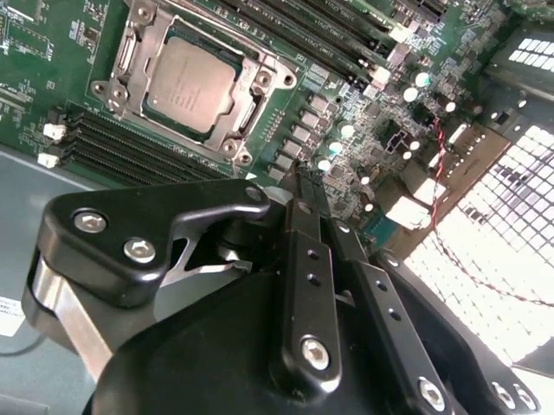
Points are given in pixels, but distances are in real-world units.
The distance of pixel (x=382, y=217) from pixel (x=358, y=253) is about fourteen centimetres.
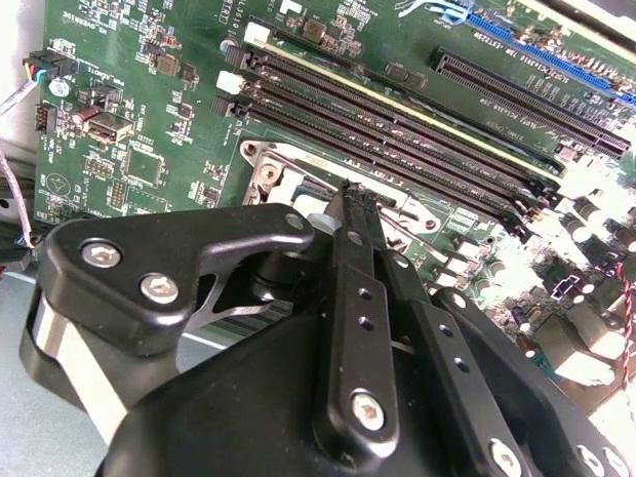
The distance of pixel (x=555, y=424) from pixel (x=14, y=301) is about twenty-five centimetres.
